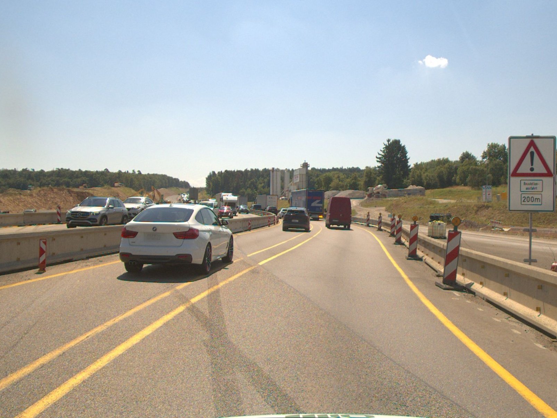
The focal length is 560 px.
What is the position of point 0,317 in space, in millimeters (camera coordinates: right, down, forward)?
(-3619, 1341, 7471)

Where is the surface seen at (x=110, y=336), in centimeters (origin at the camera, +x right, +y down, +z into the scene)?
(-194, 140, 658)

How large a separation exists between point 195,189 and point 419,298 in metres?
70.7

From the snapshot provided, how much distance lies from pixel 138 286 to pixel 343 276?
4.80 m

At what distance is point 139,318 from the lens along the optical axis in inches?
298

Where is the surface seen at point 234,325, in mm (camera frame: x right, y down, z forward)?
(-565, 1420, 7212)

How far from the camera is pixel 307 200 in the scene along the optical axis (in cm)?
7643

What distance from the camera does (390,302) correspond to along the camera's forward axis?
9.39 metres

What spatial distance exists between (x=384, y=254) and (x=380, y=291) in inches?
405

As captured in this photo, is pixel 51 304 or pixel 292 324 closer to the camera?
pixel 292 324

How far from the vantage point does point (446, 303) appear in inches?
378

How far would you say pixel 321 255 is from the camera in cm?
1869

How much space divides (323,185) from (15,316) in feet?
231

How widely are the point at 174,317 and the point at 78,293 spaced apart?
103 inches

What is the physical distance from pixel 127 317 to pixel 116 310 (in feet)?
1.75

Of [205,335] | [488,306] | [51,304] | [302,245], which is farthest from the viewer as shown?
[302,245]

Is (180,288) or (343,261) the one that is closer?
(180,288)

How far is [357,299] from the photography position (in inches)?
374

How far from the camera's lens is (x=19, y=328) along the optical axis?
6815mm

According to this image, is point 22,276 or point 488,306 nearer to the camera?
point 488,306

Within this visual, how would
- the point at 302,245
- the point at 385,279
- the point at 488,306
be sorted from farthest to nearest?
the point at 302,245
the point at 385,279
the point at 488,306

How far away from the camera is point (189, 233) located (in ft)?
36.7

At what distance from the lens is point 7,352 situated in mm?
5775
